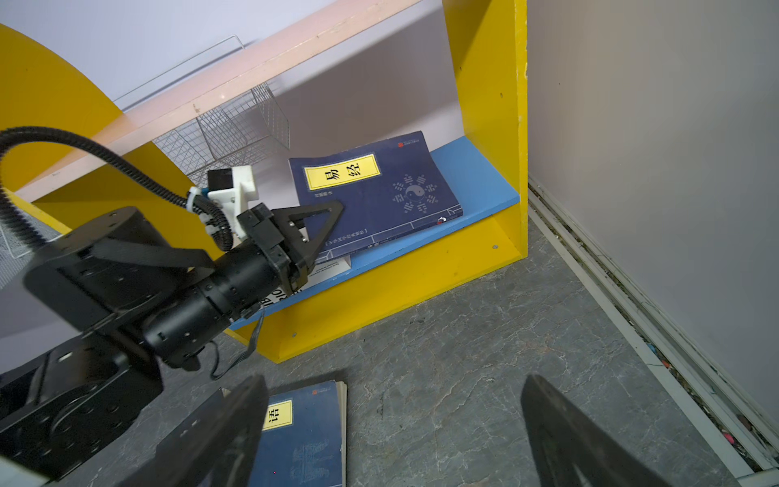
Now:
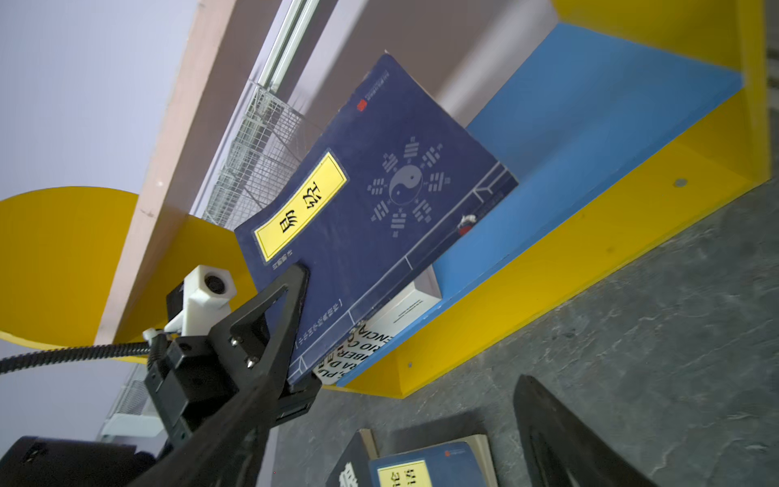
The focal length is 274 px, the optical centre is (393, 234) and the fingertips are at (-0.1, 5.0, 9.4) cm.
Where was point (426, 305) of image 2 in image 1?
[338, 269]
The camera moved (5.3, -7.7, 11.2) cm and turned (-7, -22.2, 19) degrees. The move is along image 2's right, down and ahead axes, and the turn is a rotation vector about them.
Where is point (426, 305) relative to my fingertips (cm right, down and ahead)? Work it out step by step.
Same point in image 1: (338, 269)
Lens distortion: small
Corrected for the turn = (338, 269) rotated by (7, 22.2, -19) degrees = (453, 234)
Shift in y = 234 - 305 = -71 px
Pixels from centre = 234 - 234 = 0 px
Depth = (focal length × move down - pixels from centre × move ahead) / shift = (274 × (-7.7) - 0 × 11.2) / (-71) = (-2109.8 - 0) / (-71) = -2109.8 / (-71) = 29.7 cm
Right of the camera ≈ 3.5 cm
Down from the camera ≈ 7.2 cm
From the fingertips = (right, down, depth) - fingertips = (3.5, 7.2, 29.7) - (-0.1, 5.0, 9.4) = (3.6, 2.2, 20.3) cm
Would the fingertips close on that exact spot? no
